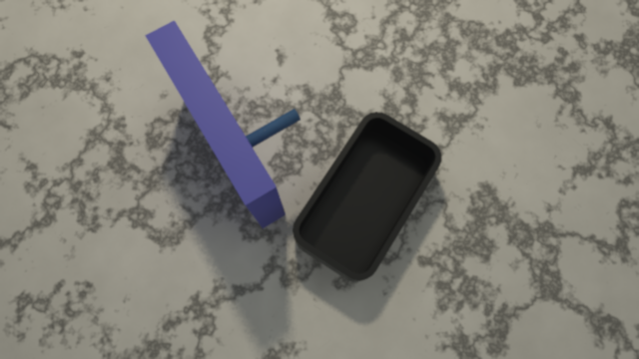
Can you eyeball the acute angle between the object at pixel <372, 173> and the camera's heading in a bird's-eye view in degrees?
31 deg
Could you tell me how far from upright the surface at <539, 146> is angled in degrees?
90 deg
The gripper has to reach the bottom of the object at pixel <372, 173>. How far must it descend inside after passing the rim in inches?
1.2 inches
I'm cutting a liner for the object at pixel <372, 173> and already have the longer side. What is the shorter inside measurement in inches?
2.5 inches
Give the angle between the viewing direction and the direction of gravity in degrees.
14 deg
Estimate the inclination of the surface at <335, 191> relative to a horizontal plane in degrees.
0 deg
